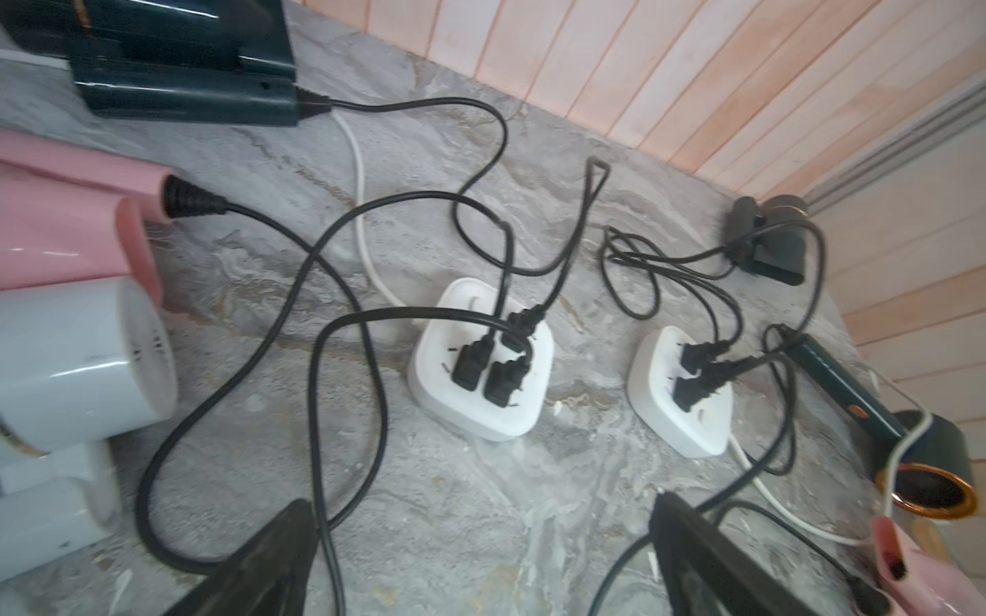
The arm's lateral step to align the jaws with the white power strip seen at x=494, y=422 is 7mm to the right.
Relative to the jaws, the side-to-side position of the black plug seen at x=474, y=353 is 6mm to the left.
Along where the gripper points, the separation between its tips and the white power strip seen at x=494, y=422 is 109mm.
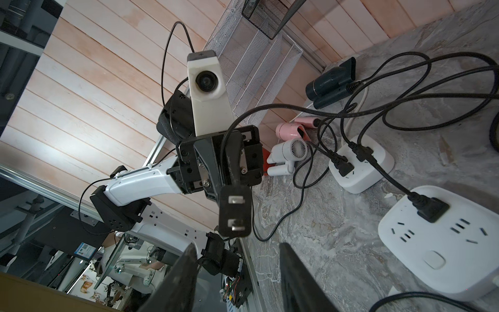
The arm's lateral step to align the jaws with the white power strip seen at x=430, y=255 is 215mm to the right.
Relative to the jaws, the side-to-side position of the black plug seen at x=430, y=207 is 229mm to the right.
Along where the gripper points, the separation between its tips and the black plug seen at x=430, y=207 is 100mm.
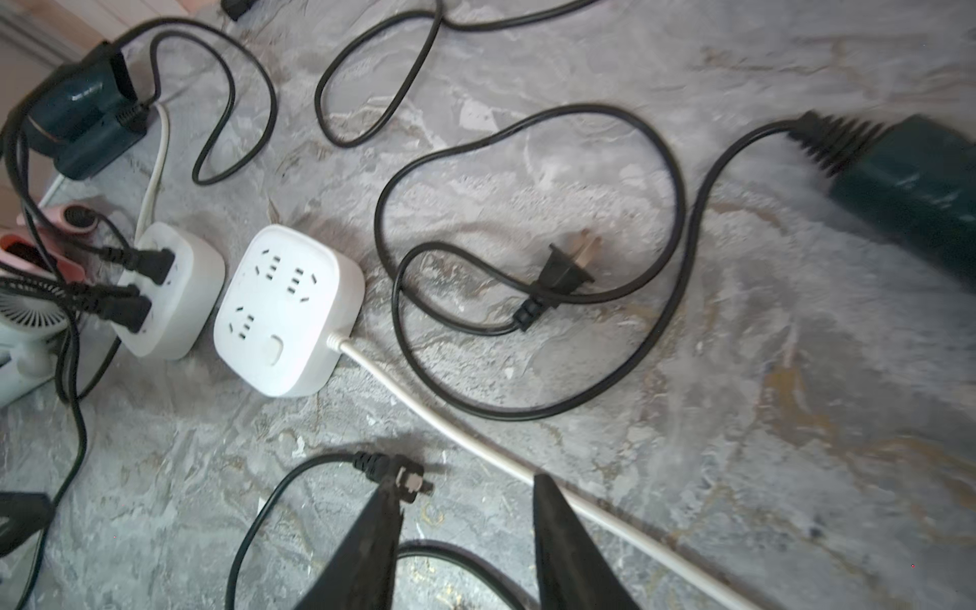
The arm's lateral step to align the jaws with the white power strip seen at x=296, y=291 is 115mm to the left.
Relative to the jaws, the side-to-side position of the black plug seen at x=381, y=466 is 49mm to the left.
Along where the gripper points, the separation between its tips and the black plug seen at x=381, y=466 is 68mm.
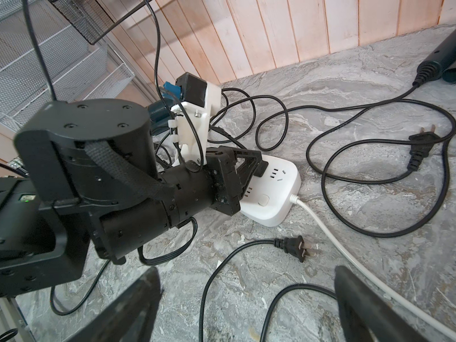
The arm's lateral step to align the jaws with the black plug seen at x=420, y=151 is 216mm to the right.
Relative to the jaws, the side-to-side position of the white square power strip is 23mm to the right.
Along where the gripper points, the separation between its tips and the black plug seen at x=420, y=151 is 165mm.
